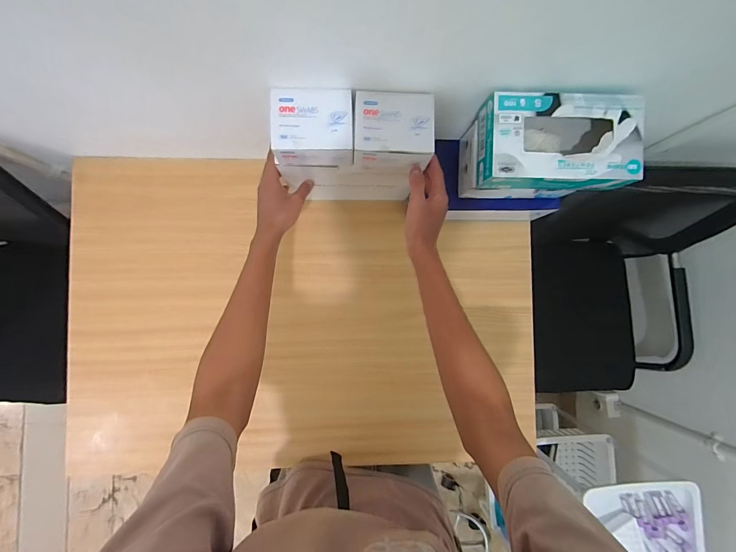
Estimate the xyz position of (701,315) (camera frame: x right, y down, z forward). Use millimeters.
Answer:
(793, 93, 786)

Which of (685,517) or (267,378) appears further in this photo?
(685,517)

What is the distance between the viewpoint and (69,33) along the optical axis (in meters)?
0.613

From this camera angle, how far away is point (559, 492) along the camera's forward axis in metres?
0.283

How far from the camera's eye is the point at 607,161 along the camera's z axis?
421 mm

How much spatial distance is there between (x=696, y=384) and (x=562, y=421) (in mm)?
521

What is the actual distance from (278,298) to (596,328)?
1013 mm

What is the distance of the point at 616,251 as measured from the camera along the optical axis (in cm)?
97.6

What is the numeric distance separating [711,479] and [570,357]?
0.433 metres

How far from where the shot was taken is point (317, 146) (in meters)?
0.417

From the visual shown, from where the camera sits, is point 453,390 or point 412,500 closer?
point 453,390

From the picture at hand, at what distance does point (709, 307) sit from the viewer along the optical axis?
2.500 ft

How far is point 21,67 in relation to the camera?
59.6cm

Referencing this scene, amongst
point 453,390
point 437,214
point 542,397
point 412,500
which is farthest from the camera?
point 542,397

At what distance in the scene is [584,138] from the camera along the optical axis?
477 mm

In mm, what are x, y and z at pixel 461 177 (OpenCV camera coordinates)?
(154, -162, 544)

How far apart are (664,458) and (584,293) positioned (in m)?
0.489

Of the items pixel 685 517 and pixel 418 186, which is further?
pixel 685 517

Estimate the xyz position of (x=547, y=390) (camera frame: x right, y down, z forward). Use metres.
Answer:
(0.673, 0.428, 1.241)

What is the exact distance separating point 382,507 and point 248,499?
336 millimetres

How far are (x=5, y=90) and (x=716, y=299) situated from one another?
149.2 cm

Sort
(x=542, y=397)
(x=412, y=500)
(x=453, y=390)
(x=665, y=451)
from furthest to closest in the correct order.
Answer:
(x=542, y=397) → (x=665, y=451) → (x=412, y=500) → (x=453, y=390)

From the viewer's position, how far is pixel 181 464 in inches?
10.59
